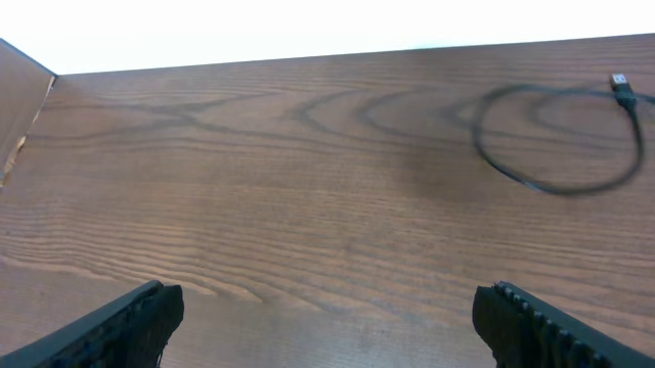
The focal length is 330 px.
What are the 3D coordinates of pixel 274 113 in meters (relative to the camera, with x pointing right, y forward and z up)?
(-0.079, 0.477, 0.101)

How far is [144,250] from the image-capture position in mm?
451

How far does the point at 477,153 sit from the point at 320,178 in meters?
0.190

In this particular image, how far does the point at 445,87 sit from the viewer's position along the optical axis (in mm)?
427

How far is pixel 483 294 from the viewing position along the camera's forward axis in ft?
0.298

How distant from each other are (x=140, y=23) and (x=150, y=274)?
359mm

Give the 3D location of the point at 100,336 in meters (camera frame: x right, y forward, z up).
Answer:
(-0.045, 0.064, -0.030)

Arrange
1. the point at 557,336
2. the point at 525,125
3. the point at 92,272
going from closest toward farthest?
the point at 557,336 < the point at 525,125 < the point at 92,272

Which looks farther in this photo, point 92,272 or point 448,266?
point 92,272

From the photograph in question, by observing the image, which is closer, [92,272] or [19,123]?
[92,272]

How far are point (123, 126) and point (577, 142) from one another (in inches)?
25.28

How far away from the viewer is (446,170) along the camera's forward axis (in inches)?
15.34

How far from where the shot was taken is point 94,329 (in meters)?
0.065

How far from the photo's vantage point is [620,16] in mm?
372

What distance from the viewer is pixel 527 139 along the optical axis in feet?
1.245

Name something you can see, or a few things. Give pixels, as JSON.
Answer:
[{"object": "thin black cable", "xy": [558, 191]}]

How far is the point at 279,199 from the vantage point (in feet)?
1.405

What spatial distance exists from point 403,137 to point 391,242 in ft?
0.437
